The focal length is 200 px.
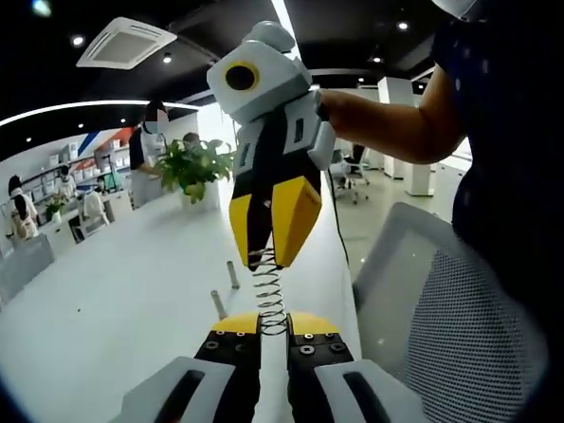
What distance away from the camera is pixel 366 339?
0.757ft

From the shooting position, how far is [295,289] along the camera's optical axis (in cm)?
34.0

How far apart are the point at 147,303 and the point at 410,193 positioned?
4183 mm

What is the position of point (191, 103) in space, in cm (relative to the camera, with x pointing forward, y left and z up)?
(480.3, 261.4, 314.5)

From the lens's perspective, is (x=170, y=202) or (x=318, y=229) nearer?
(x=318, y=229)

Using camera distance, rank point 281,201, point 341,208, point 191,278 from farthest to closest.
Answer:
1. point 341,208
2. point 191,278
3. point 281,201

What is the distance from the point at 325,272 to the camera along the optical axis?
377 mm

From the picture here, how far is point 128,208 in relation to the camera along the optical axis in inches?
93.36

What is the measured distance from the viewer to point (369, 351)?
209mm

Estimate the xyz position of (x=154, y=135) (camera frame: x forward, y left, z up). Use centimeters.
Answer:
(127.8, 99.8, 61.4)

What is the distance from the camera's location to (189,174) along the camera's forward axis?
696 mm

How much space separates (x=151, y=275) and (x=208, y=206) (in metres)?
0.440

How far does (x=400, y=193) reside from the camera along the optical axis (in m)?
3.590

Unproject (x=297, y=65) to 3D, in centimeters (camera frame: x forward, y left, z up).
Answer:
(13.0, -1.2, 11.6)

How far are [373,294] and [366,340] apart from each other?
0.268ft

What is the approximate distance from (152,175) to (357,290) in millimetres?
1477

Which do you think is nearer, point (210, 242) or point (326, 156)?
point (326, 156)

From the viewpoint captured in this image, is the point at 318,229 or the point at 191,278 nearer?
the point at 191,278

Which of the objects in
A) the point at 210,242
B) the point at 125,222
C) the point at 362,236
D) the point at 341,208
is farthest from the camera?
the point at 341,208

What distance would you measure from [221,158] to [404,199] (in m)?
3.487

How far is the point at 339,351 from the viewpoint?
6.3 cm

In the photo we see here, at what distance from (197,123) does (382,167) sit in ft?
17.575

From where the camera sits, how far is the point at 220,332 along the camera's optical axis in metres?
0.077
